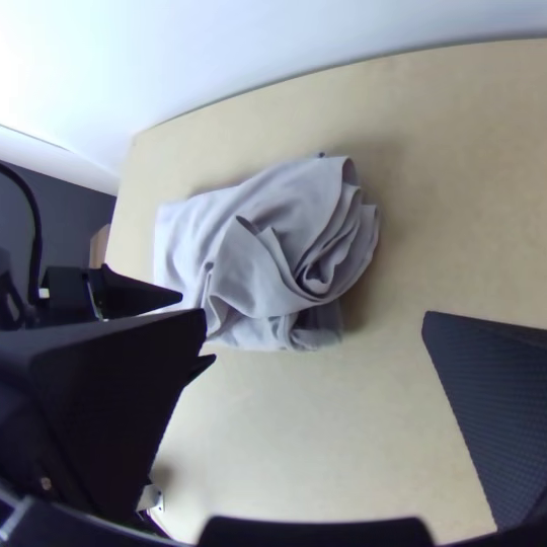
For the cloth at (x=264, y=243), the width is 17.8cm.
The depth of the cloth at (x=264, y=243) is 29.8cm.
